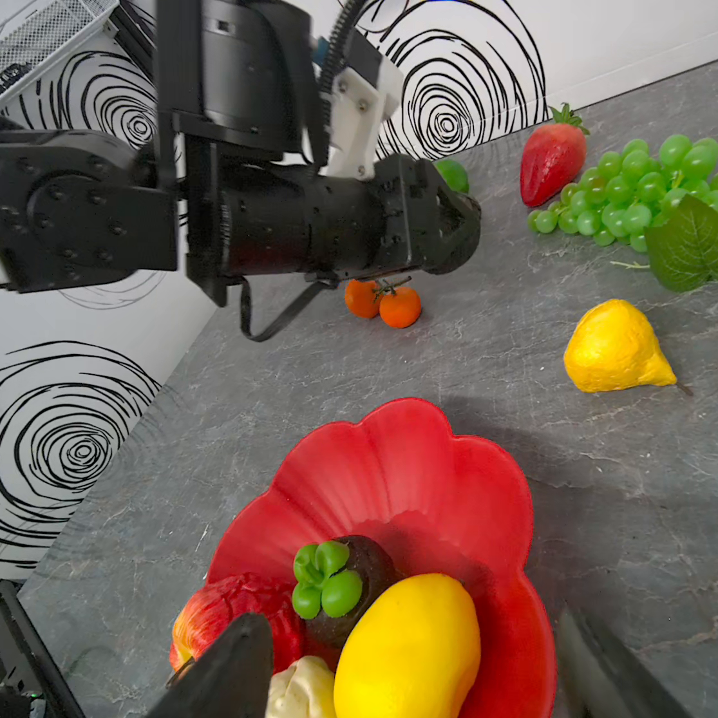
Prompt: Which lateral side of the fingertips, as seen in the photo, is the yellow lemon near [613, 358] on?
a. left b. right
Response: b

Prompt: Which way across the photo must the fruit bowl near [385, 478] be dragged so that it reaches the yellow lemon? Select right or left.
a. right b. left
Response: a

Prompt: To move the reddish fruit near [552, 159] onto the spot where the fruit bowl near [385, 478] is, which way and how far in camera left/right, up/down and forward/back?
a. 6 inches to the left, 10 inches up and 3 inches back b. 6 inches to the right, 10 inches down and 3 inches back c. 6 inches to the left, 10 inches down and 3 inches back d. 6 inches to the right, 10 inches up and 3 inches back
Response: c

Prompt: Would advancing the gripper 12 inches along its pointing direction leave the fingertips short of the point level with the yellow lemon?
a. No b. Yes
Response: a

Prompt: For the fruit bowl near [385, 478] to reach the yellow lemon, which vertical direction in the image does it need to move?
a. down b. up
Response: b

